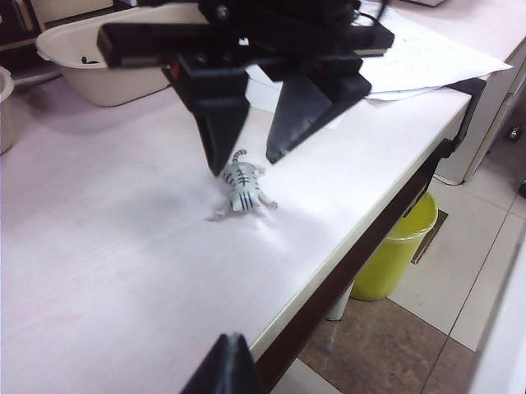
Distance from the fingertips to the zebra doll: 16.8 cm.
